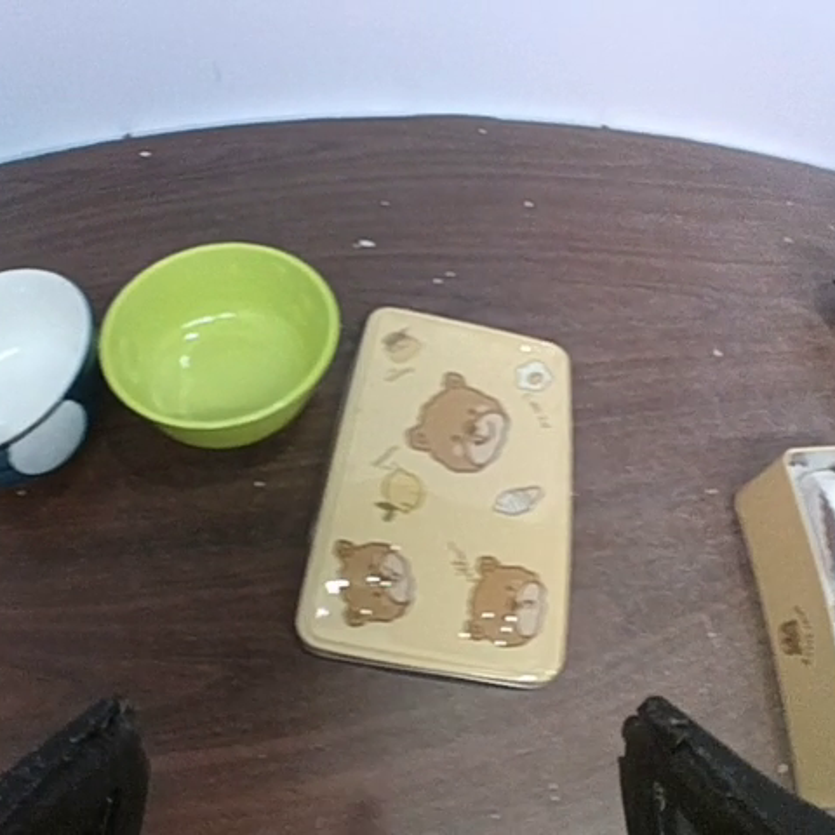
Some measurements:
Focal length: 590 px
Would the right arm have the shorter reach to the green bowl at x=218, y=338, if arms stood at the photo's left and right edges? No.
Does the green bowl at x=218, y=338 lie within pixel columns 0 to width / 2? Yes.
